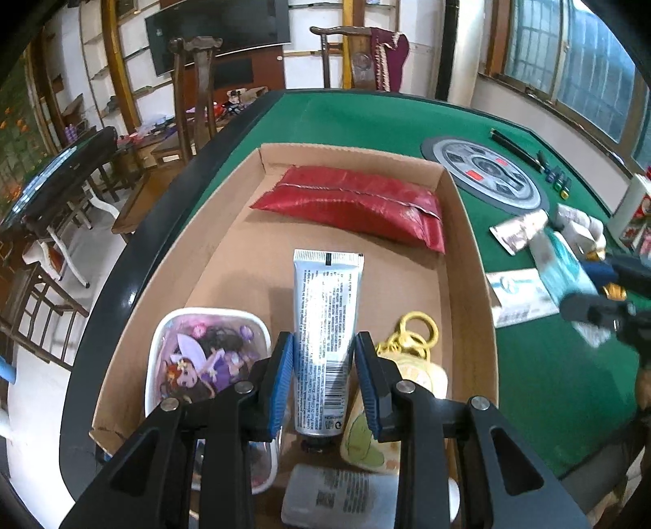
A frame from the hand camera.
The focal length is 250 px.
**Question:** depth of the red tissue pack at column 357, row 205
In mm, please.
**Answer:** 188 millimetres

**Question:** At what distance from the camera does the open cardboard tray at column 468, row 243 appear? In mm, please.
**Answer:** 160 millimetres

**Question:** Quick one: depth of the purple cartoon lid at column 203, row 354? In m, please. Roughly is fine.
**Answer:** 0.11 metres

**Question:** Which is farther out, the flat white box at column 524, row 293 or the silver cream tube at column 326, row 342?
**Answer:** The flat white box

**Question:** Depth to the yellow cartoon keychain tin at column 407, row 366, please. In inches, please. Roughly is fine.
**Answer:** 5 inches

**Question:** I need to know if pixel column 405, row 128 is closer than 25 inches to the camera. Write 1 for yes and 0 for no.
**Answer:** 1

